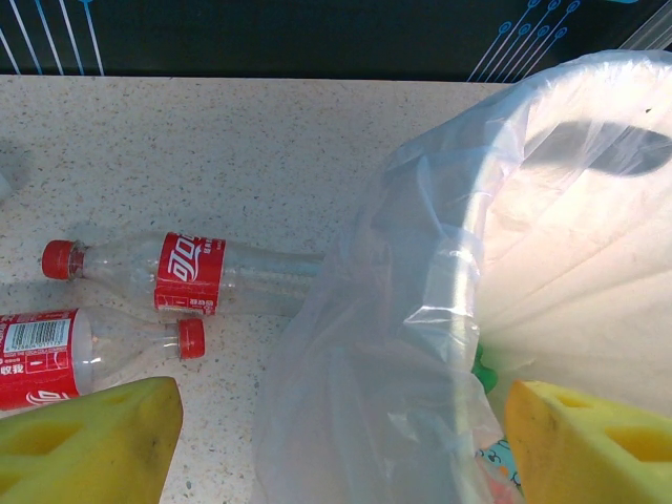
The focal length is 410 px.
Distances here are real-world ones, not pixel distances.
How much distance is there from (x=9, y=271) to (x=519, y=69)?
0.703m

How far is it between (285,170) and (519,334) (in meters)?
0.280

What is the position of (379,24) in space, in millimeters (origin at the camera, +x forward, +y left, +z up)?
(484, -52, 270)

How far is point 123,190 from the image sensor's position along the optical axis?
0.380m

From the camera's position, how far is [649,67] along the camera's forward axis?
0.147 meters

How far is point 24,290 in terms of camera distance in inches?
12.59

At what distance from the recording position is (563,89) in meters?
0.127

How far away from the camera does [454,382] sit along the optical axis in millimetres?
70

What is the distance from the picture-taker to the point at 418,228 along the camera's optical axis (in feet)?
0.289

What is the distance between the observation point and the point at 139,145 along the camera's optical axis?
1.329 ft

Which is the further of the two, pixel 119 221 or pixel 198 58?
pixel 198 58

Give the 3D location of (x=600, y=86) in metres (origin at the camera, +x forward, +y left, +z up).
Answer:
(0.143, -0.094, 0.058)

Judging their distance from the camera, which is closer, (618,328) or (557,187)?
(557,187)

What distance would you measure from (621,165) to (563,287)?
0.347ft

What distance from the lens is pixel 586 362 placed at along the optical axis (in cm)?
28.7

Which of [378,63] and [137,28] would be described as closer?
[137,28]

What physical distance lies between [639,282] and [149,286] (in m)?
0.328
